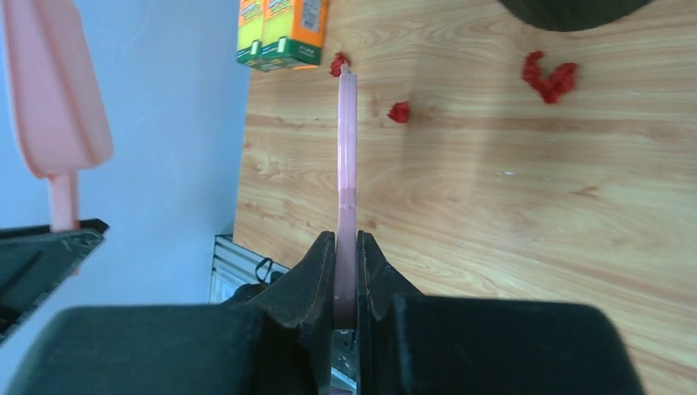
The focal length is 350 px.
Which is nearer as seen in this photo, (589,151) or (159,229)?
(589,151)

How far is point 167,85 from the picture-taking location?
25.42 inches

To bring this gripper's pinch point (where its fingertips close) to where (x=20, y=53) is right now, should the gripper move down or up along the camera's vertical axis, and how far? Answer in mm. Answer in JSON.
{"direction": "up", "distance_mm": 100}

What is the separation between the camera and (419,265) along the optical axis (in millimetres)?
459

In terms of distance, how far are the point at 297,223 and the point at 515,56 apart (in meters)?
0.406

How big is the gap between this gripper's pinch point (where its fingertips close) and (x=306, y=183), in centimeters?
45.2

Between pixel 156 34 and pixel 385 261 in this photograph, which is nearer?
pixel 385 261

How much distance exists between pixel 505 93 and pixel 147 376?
1.416ft

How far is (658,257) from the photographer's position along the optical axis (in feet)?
1.006

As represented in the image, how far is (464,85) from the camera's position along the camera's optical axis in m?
0.422

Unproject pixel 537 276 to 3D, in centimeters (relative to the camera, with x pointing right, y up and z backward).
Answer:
(20.3, -8.6, -36.9)

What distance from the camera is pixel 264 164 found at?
673mm

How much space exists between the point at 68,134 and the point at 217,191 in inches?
21.31

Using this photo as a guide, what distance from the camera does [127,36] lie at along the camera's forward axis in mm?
587

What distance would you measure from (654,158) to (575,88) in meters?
0.095

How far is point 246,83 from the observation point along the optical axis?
2.497ft

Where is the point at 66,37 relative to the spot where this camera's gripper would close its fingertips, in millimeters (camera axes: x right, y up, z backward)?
(-169, 117, -70)

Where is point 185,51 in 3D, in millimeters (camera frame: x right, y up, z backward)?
(-301, 271, -659)

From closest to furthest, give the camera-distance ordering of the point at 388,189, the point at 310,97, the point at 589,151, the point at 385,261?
1. the point at 385,261
2. the point at 589,151
3. the point at 388,189
4. the point at 310,97

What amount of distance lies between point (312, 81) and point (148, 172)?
348 mm

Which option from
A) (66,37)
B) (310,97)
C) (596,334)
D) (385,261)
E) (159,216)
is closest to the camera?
(596,334)

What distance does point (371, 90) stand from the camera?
512 millimetres

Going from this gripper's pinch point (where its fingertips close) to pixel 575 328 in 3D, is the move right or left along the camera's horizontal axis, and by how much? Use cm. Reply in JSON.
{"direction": "right", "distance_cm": 2.7}

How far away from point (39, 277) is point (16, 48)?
0.146 m

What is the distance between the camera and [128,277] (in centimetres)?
65.6

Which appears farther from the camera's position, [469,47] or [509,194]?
[469,47]

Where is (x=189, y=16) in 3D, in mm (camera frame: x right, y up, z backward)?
(-291, 334, -654)
